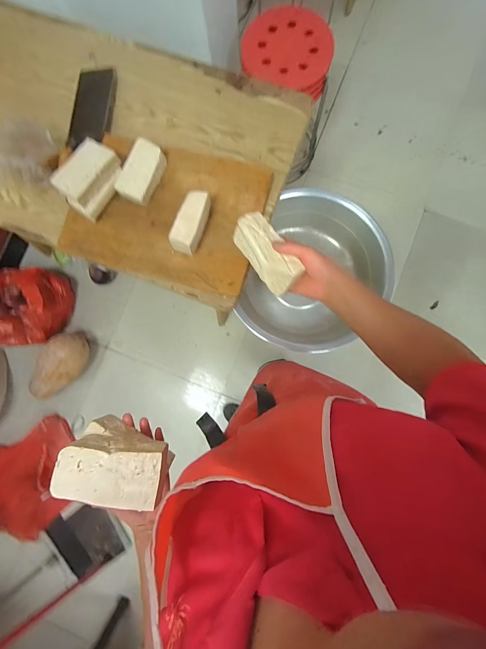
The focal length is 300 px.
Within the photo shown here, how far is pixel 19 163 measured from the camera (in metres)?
0.666

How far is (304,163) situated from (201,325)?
923mm

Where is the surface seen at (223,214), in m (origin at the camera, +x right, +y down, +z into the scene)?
(-0.047, -0.263, 0.715)

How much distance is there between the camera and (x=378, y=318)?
42.9 cm

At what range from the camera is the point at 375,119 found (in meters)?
1.497

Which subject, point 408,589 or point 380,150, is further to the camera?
point 380,150

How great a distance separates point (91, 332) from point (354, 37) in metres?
2.046

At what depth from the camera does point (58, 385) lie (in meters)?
1.460

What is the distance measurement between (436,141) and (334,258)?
1045 millimetres

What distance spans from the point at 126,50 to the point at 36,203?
0.471 m

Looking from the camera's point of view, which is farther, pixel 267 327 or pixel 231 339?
pixel 231 339

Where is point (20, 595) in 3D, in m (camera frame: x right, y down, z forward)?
(-0.830, 1.007, 1.110)

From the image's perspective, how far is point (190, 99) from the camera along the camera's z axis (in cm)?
77.6

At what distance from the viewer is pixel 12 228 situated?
0.777m

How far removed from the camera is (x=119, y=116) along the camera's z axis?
2.542 feet

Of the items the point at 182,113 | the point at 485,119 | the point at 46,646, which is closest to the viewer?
the point at 182,113

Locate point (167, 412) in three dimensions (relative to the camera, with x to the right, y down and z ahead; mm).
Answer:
(-348, 405, 1375)

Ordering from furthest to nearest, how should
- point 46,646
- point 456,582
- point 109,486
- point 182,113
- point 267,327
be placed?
point 46,646, point 267,327, point 182,113, point 109,486, point 456,582

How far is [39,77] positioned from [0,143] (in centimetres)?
32.2

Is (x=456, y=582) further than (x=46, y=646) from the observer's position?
No

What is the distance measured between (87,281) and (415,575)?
1.541 metres

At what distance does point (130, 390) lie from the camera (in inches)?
54.75

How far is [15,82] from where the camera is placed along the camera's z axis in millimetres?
794
